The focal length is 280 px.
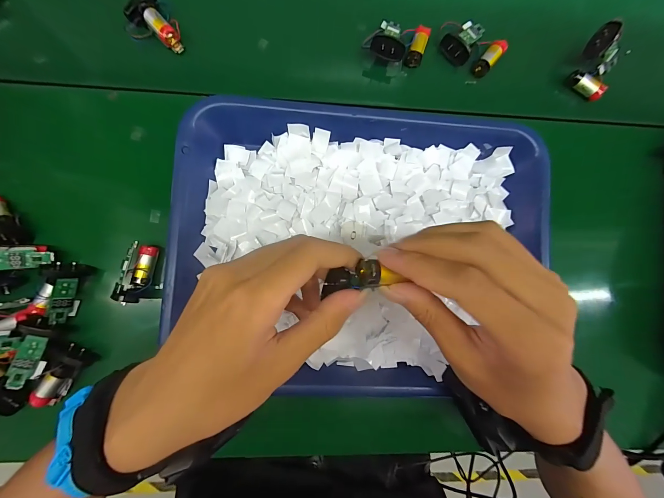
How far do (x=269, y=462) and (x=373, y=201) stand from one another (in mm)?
310

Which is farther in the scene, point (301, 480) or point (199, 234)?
point (301, 480)

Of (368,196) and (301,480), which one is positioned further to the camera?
(301,480)

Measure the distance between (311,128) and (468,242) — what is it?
0.183 m

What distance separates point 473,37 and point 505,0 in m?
0.112

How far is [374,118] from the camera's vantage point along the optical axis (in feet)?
0.829

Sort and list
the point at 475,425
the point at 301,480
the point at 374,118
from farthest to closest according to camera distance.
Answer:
1. the point at 301,480
2. the point at 374,118
3. the point at 475,425

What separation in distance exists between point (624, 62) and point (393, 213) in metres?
0.328

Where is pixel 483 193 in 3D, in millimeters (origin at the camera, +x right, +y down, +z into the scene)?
(150, -55, 279)

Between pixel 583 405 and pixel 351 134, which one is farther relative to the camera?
pixel 351 134

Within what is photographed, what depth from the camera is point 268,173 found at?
0.869 feet

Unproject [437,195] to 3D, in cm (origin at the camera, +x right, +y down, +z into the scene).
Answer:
(10.2, -5.2, 27.4)

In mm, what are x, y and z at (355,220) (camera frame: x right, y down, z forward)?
(22, -27, 266)

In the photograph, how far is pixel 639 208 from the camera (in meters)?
0.349

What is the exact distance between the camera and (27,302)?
0.791ft

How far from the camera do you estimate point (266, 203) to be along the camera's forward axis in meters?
0.258

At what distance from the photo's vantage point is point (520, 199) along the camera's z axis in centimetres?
27.6

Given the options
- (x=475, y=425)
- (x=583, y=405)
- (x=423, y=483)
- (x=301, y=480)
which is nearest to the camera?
(x=583, y=405)

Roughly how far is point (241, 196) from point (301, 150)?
0.234 ft

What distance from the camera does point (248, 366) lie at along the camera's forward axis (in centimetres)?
13.7

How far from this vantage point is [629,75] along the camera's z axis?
31.4 centimetres

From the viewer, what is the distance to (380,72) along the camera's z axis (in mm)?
323

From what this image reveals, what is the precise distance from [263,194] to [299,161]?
0.150 ft
